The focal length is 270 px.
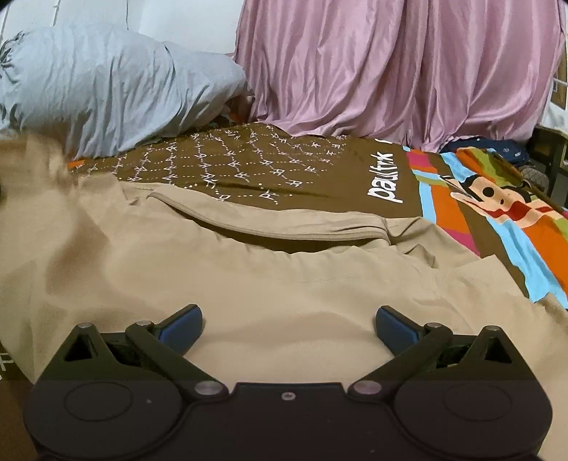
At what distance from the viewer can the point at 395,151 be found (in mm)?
838

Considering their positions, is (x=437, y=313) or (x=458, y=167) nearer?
(x=437, y=313)

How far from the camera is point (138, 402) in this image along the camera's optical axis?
4.3cm

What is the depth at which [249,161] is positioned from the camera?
1.971 ft

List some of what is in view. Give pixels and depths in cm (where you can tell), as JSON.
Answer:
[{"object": "beige garment", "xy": [249, 278]}, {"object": "grey pillow", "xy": [104, 86], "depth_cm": 56.1}, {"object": "brown patterned bedsheet", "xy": [249, 165], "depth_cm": 57.7}, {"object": "pink curtain", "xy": [394, 68], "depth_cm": 97.5}]

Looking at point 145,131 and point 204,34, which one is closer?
point 145,131

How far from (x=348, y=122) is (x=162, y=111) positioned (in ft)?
2.254

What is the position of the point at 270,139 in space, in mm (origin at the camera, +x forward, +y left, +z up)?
(809, 43, 285)

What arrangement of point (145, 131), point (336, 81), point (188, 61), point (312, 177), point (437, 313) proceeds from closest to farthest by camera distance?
point (437, 313), point (312, 177), point (145, 131), point (188, 61), point (336, 81)

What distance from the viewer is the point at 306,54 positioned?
3.335 ft

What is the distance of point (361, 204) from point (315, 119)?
62.5 cm

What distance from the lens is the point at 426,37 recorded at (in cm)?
86.5

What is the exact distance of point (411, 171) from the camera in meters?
0.669

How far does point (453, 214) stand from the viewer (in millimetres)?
436

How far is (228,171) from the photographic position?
546 mm

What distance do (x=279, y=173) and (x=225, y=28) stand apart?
1.231 meters

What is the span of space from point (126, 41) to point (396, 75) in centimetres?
109.4

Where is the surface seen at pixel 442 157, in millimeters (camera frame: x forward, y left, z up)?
(852, -581, 278)
